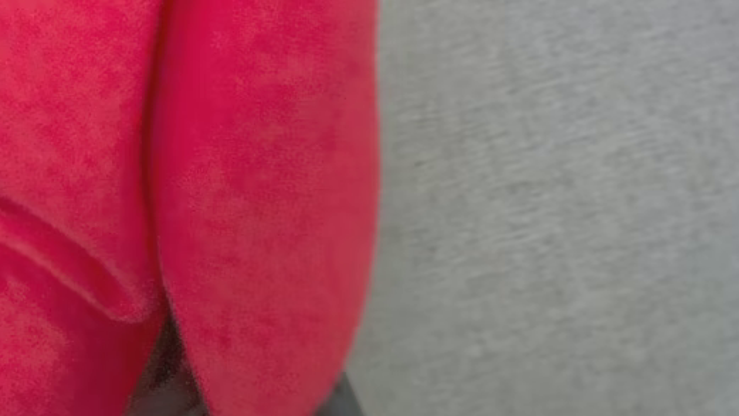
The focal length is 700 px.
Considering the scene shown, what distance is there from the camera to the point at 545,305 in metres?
0.17

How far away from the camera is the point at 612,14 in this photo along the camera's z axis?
18.3 cm

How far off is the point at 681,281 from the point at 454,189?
0.06 m

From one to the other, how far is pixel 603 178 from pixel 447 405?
6.5 cm

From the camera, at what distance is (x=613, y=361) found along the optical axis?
0.17 m

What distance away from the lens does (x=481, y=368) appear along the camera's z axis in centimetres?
16.3

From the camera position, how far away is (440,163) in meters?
0.17

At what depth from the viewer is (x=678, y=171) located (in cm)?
18.2

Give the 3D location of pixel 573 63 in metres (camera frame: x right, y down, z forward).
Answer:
(0.047, -0.034, 0.179)

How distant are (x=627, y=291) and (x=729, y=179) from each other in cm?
3.8

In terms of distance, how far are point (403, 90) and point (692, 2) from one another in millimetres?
78

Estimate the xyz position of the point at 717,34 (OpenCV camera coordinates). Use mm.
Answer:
(83, -42, 189)

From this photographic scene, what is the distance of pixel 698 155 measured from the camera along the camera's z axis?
18.4cm

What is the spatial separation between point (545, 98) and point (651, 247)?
1.69 inches

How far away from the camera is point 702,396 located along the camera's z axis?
176 mm

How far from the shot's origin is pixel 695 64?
18.7 centimetres

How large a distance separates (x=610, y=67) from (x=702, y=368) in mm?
74

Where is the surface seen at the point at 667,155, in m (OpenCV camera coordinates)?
(0.069, -0.012, 0.181)
